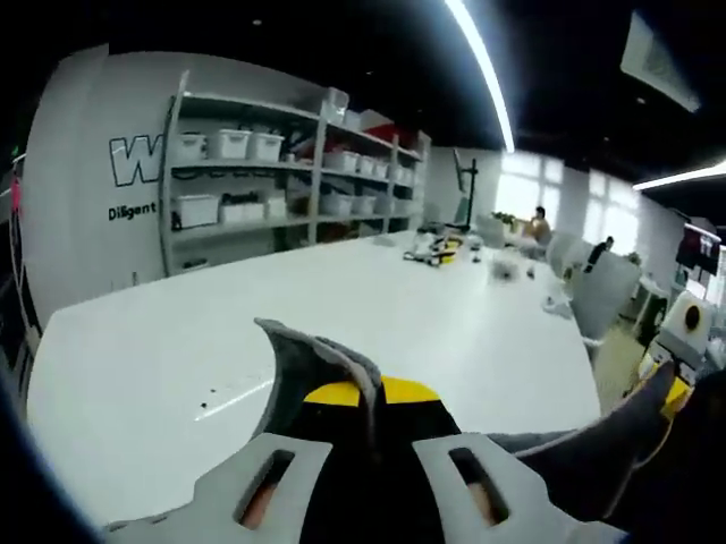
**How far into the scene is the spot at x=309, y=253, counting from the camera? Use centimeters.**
105.2

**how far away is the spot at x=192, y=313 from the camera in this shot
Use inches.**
18.4

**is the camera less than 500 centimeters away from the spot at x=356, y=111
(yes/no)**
yes

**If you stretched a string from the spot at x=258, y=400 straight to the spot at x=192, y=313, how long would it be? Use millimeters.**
330

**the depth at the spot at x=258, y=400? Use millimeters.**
291

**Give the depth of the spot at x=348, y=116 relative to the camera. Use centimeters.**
248.1

